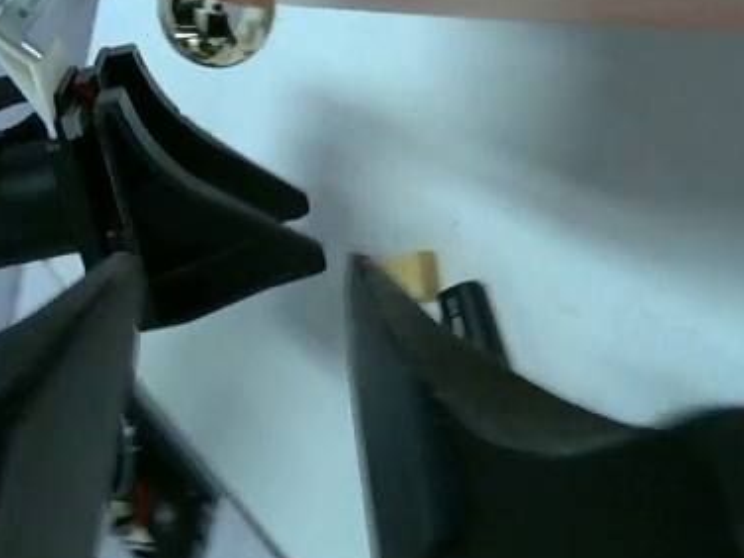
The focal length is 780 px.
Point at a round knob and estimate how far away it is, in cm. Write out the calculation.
Position in the image: (216, 8)
Edge pixels: (159, 4), (269, 28)
Span in the image = √((269 − 159)² + (28 − 4)²) = 113 px
Real span ≈ 2.2 cm
Distance = focal length × real span ÷ span in the image = 780 × 2.2 ÷ 113 = 15.2 cm
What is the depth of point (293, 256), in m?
0.334
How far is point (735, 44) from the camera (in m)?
0.268
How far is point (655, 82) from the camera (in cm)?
29.0
